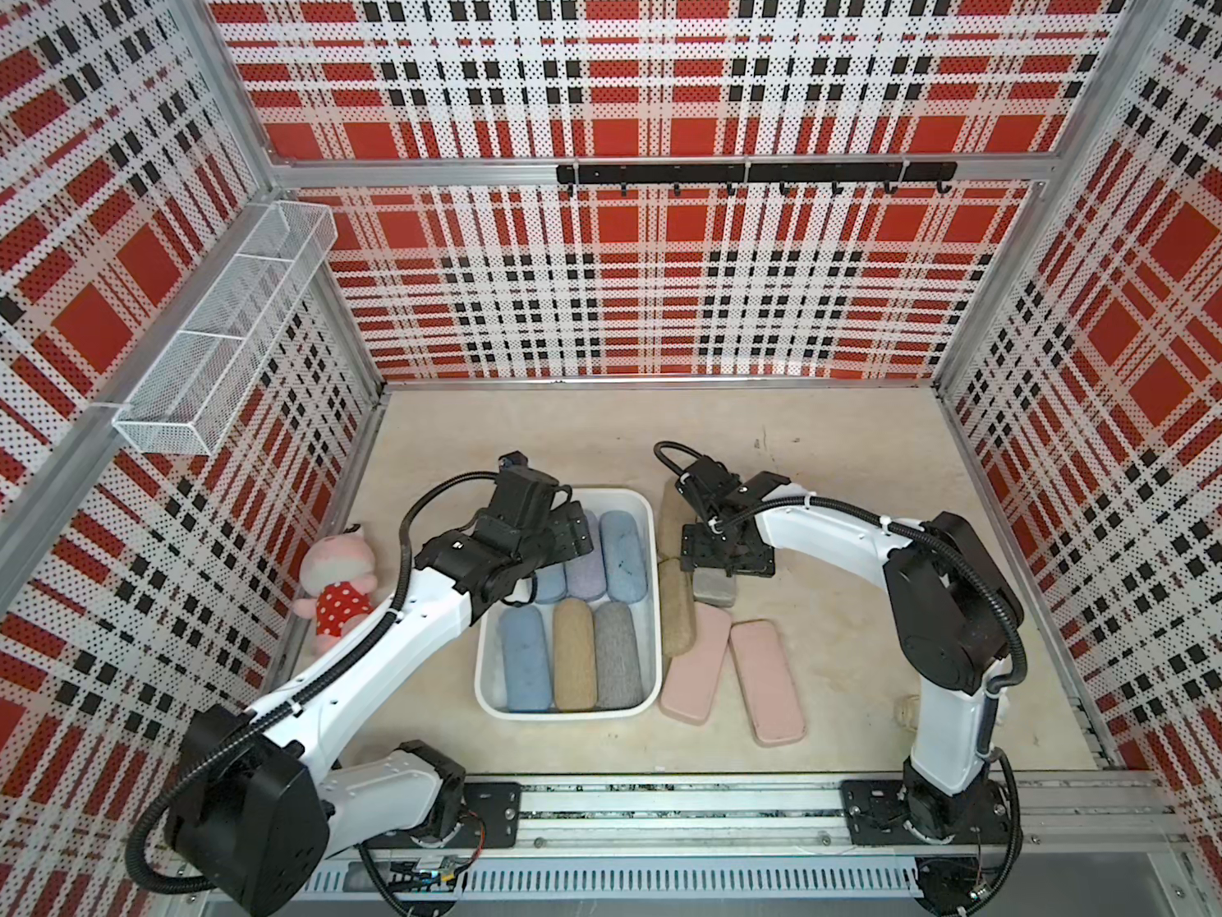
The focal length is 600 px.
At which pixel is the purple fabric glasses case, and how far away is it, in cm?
(585, 579), 92.2 cm
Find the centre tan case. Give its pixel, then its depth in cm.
(574, 656), 84.4 cm
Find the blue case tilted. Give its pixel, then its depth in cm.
(549, 583), 91.8 cm
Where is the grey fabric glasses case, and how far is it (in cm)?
(618, 685), 81.8 cm
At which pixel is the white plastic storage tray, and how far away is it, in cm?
(646, 504), 96.6 cm
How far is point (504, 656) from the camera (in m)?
0.859
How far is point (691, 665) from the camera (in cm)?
84.3
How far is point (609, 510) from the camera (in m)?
1.014
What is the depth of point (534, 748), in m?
0.812
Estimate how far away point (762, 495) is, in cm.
67.4
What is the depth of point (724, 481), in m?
0.768
